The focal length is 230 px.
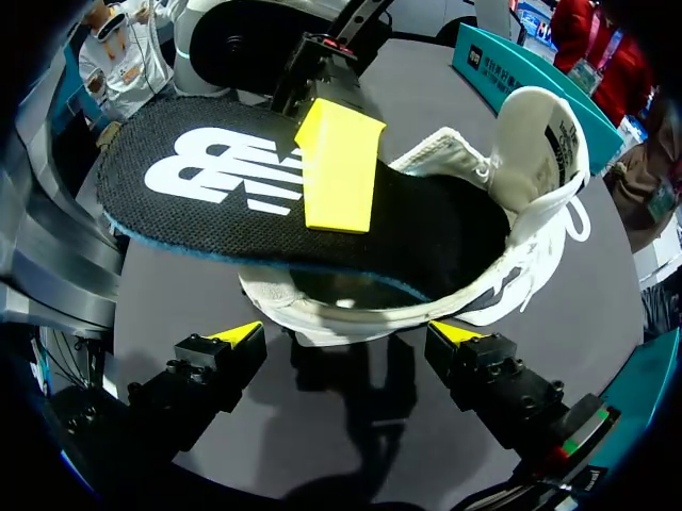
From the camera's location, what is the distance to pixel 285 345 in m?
0.17

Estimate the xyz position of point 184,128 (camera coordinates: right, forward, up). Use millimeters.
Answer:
(-50, 50, 37)

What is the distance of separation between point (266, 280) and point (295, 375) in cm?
11.9

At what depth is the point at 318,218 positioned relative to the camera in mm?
62

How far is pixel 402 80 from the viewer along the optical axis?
1.143ft

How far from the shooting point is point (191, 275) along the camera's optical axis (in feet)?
0.64

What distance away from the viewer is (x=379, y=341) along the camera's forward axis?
0.557 ft

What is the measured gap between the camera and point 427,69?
1.259 ft

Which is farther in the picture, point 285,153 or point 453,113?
point 453,113

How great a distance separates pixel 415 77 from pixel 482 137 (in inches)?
8.45

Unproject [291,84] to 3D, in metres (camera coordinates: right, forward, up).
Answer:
(-0.029, 0.095, 0.086)

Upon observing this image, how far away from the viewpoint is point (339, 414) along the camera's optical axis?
0.473 feet

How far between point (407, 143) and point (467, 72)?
35.2cm

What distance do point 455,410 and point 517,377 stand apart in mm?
134

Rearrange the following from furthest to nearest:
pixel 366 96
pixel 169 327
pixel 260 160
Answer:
pixel 366 96 > pixel 169 327 > pixel 260 160

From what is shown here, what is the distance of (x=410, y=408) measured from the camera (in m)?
0.14

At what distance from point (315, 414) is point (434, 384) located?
3.94 inches

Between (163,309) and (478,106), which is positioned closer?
(163,309)

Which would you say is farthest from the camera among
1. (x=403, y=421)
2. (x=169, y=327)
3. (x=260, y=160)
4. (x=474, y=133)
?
(x=474, y=133)

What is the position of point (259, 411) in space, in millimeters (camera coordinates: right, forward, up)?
(-74, 144, -142)

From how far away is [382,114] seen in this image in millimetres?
290

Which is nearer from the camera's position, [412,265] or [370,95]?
[412,265]

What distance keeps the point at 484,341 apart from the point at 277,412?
0.17m
